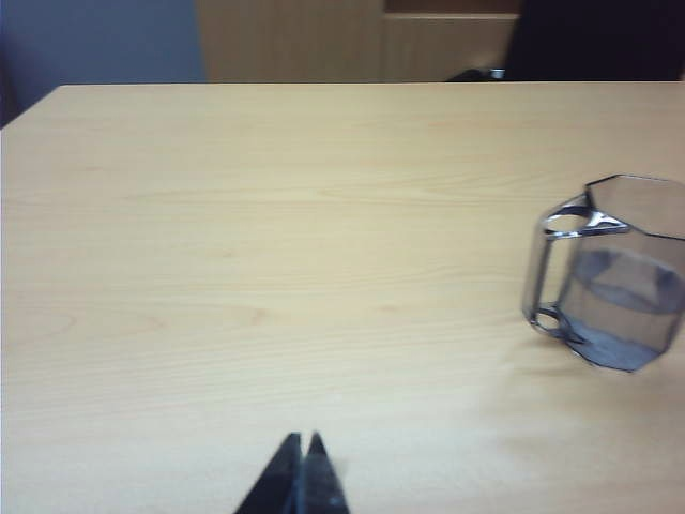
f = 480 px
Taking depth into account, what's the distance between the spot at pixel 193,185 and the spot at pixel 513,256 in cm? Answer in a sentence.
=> As the crow flies, the spot at pixel 193,185 to the spot at pixel 513,256 is 33.2 cm.
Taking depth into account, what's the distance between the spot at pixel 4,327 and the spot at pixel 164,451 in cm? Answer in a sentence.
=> As the crow flies, the spot at pixel 4,327 to the spot at pixel 164,451 is 16.9 cm.
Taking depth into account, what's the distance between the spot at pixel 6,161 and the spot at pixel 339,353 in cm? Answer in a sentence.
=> As the crow flies, the spot at pixel 6,161 to the spot at pixel 339,353 is 49.3 cm.
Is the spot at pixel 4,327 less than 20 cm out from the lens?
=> No
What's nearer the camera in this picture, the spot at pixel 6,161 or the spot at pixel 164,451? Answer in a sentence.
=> Of the spot at pixel 164,451 and the spot at pixel 6,161, the one nearer the lens is the spot at pixel 164,451.
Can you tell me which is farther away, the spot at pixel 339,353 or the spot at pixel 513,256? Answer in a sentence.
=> From the camera's viewpoint, the farther of the spot at pixel 339,353 and the spot at pixel 513,256 is the spot at pixel 513,256.
